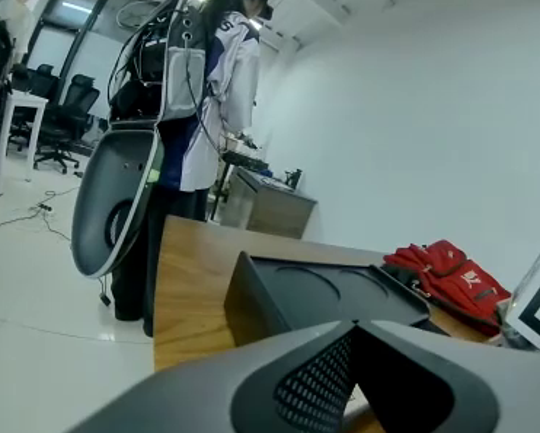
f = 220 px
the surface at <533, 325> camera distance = 2.6 in
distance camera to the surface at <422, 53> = 40.9 in
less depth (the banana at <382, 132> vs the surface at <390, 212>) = can't see any banana
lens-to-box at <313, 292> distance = 9.4 in
